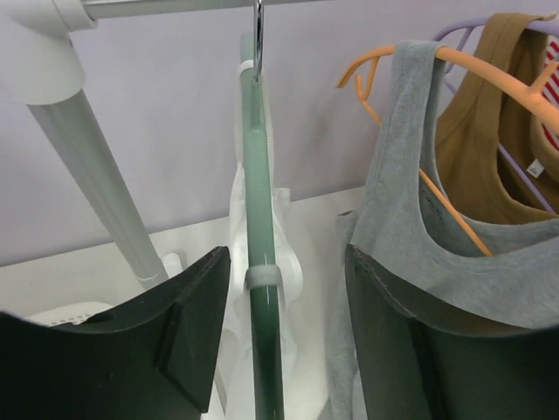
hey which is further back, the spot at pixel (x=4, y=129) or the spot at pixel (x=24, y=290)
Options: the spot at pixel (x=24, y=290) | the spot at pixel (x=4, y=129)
the spot at pixel (x=24, y=290)
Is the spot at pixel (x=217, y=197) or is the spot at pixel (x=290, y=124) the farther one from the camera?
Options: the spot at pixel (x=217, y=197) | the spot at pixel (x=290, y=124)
the spot at pixel (x=217, y=197)
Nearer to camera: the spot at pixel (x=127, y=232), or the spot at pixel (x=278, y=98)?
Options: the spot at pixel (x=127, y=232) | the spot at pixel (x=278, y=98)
the spot at pixel (x=127, y=232)
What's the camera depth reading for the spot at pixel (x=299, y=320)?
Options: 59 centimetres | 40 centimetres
59 centimetres
